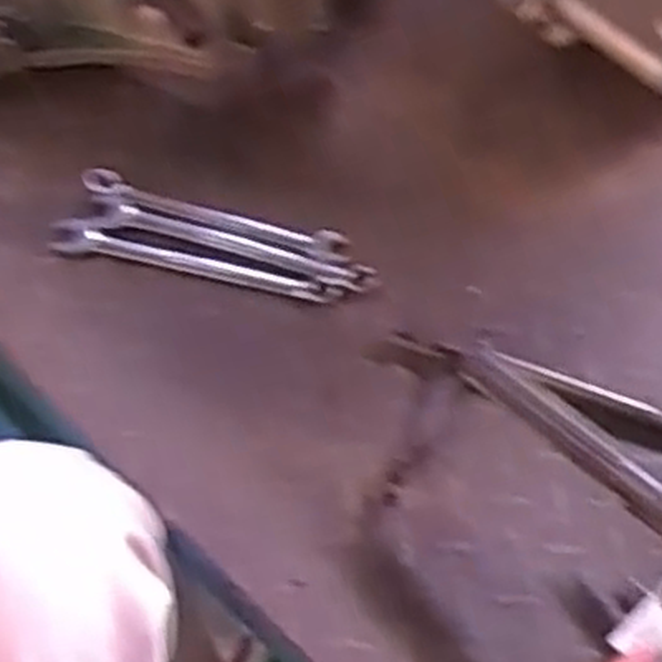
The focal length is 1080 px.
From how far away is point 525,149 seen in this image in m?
0.691

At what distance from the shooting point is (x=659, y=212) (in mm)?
667

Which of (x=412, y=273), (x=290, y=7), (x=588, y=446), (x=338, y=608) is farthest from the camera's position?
(x=290, y=7)

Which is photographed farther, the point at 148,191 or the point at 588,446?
the point at 148,191

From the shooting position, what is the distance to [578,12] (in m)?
0.657

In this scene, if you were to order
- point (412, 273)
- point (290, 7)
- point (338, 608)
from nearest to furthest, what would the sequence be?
point (338, 608) → point (412, 273) → point (290, 7)

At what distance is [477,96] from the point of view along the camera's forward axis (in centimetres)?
71.0

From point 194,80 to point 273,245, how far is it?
13.3 cm

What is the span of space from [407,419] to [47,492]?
7.44 inches

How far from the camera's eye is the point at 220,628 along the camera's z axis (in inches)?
31.47

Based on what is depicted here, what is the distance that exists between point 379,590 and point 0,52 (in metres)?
0.401

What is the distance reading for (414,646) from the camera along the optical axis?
51.3cm

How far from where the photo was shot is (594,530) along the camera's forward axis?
0.550m

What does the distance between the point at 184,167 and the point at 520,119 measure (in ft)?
0.702

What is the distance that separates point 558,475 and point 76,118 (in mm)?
369

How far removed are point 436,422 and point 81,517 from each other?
0.191 meters

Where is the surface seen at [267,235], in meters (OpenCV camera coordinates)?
(-0.036, -0.054, 0.644)

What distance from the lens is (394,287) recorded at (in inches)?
24.78

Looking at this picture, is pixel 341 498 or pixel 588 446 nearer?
pixel 588 446

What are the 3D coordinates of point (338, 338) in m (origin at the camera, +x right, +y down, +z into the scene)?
(0.005, 0.005, 0.614)

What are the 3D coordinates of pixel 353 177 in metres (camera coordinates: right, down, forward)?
(0.015, -0.094, 0.687)

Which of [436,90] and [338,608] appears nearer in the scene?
[338,608]

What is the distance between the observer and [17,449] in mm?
492
